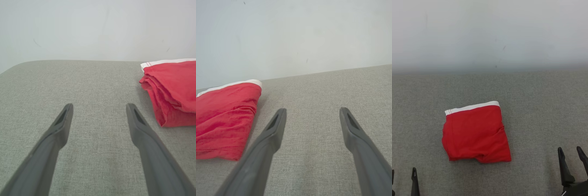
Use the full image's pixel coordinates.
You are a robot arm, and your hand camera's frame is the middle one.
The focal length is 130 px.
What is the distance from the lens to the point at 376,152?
61 mm

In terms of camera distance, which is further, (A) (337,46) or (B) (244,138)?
(A) (337,46)

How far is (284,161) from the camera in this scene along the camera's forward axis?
0.591 ft

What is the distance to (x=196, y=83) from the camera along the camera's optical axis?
797 mm

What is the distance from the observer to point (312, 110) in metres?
0.251

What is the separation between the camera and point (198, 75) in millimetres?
770

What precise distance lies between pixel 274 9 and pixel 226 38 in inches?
9.70

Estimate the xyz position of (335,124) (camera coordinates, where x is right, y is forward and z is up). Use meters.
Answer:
(0.068, 0.208, -0.042)

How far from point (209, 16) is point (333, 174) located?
0.737 m

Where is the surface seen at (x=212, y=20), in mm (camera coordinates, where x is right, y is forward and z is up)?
(-327, 621, 314)

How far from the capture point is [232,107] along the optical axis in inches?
9.81

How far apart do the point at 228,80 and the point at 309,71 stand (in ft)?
1.363

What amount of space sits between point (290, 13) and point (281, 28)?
0.063 meters

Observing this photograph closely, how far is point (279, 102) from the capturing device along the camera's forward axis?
0.306 metres

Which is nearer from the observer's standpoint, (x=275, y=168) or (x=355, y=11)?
(x=275, y=168)

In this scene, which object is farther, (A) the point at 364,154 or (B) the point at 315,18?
(B) the point at 315,18

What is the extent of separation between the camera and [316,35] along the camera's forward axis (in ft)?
1.773
